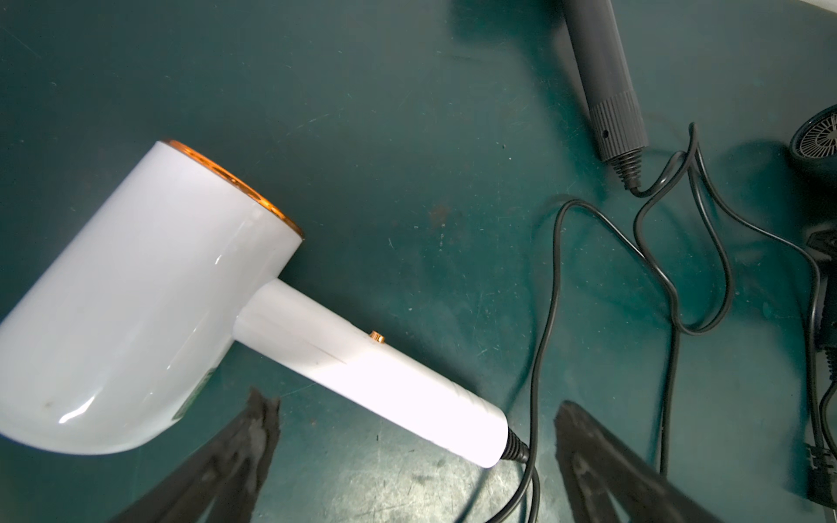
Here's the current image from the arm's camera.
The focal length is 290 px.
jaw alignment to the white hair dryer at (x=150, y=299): left: 3.9 inches / up: 1.0 inches
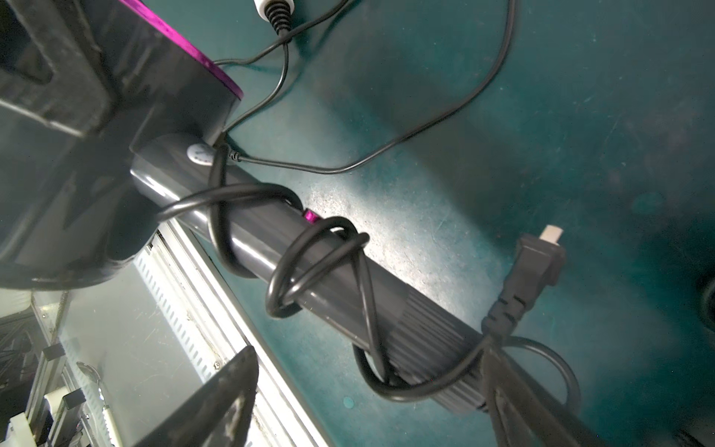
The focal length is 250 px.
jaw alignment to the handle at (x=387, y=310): right: 0.3 inches / up: 0.4 inches
